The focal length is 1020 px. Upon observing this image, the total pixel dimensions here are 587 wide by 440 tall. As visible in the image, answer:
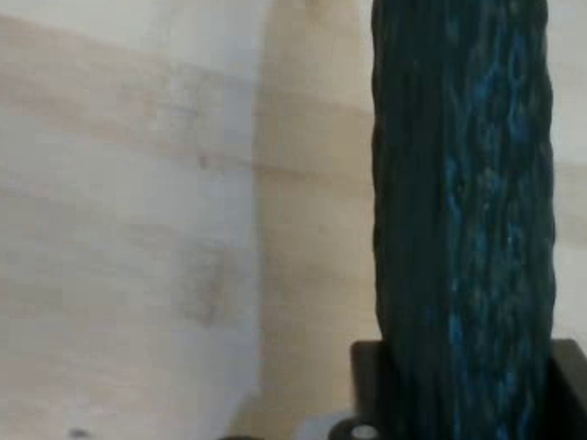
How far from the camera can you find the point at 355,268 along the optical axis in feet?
0.950

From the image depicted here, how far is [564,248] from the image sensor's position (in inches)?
11.94

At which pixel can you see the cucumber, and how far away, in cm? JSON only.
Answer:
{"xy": [464, 157], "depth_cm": 15.6}

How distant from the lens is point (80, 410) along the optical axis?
267 millimetres

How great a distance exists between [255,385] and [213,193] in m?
0.056

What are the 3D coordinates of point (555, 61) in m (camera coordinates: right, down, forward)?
(0.082, -0.049, 0.320)

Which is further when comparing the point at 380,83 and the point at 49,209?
the point at 49,209

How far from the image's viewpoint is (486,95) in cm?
15.6

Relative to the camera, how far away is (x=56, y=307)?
273mm

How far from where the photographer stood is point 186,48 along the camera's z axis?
30.0 centimetres

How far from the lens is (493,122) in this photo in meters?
0.157

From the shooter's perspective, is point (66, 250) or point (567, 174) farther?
point (567, 174)

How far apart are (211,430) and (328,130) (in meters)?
0.093

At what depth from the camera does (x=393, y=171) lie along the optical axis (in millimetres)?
164

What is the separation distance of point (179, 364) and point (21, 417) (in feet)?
0.141

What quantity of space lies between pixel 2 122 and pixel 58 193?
2.6 centimetres

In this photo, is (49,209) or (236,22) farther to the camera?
(236,22)

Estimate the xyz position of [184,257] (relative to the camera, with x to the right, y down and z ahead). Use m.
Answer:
(-0.030, 0.010, 0.283)
